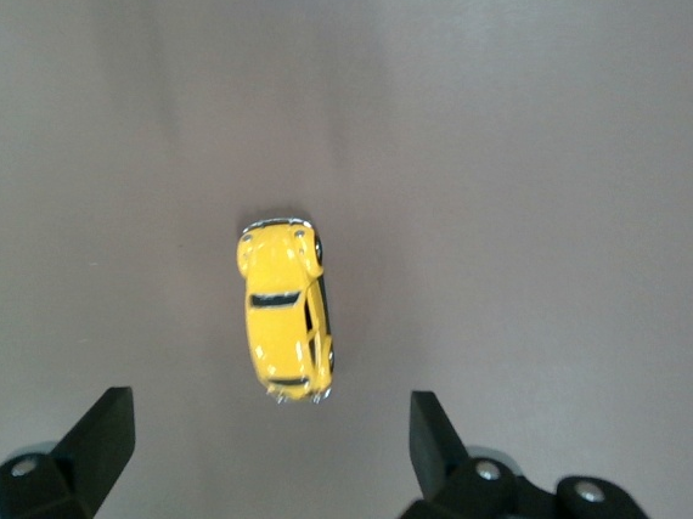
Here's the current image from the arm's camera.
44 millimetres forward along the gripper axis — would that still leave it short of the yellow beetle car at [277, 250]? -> yep
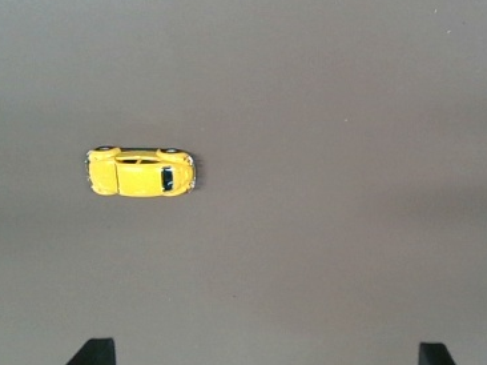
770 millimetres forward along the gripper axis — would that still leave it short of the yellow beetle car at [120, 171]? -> nope
